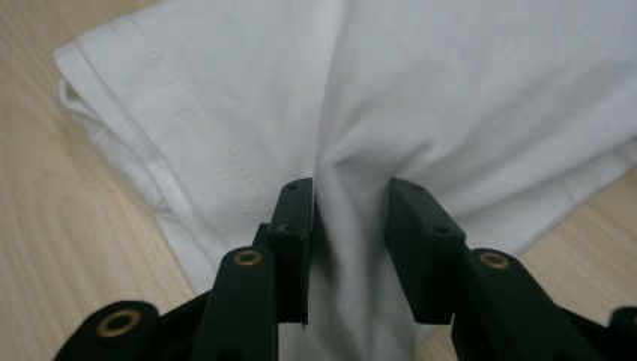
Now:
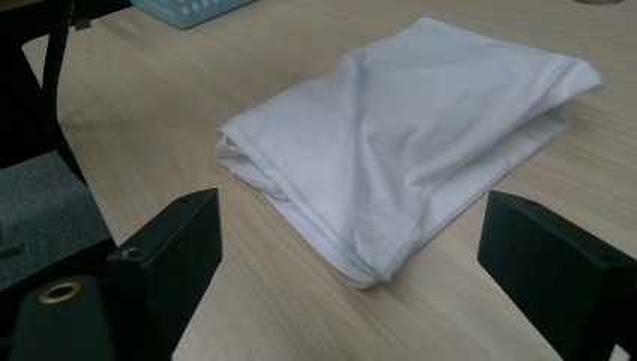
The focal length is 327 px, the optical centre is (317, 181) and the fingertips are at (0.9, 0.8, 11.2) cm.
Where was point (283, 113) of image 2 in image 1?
[188, 44]
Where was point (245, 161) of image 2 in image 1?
[112, 135]
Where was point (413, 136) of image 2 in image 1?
[425, 155]
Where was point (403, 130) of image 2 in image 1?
[409, 141]
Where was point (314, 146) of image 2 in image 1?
[243, 132]
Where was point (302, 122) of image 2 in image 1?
[225, 72]
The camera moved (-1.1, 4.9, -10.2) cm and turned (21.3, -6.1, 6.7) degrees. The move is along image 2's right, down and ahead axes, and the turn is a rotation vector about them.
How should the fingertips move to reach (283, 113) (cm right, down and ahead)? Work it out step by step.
Match in image 1: (188, 44)
Lens distortion: small
Without the rotation = (188, 44) rotated by (-21.3, 6.1, -6.7) degrees = (228, 187)
Parallax in y = 187 - 113 = 74 px
Pixels from centre = 187 - 181 = 6 px
Depth = (focal length * move down - pixels from centre * move ahead) / parallax = (327 * 4.9 - 6 * (-10.2)) / 74 = (1602.3 - (-61.2)) / 74 = 1663.5 / 74 = 22.5 cm
Right of the camera = (x - centre x) * depth / focal length = (283 - 317) * 22.5 / 327 = -2.3 cm
Down from the camera = (y - centre y) * depth / focal length = (113 - 181) * 22.5 / 327 = -4.7 cm
Offset = (right, down, depth) - fingertips = (-2.3, -4.7, 22.5) - (0.9, 0.8, 11.2) = (-3.2, -5.5, 11.3) cm
If I closed now, would that point be between the fingertips? no
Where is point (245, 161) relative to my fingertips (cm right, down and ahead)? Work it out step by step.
Match in image 1: (112, 135)
Lens distortion: small
Without the rotation = (112, 135) rotated by (-21.3, 6.1, -6.7) degrees = (156, 279)
Parallax in y = 279 - 161 = 118 px
Pixels from centre = 279 - 181 = 98 px
Depth = (focal length * move down - pixels from centre * move ahead) / parallax = (327 * 4.9 - 98 * (-10.2)) / 118 = (1602.3 - (-999.6)) / 118 = 2601.9 / 118 = 22.1 cm
Right of the camera = (x - centre x) * depth / focal length = (245 - 317) * 22.1 / 327 = -4.9 cm
Down from the camera = (y - centre y) * depth / focal length = (161 - 181) * 22.1 / 327 = -1.4 cm
Offset = (right, down, depth) - fingertips = (-4.9, -1.4, 22.1) - (0.9, 0.8, 11.2) = (-5.8, -2.2, 10.9) cm
If I closed now, would that point be between the fingertips? no
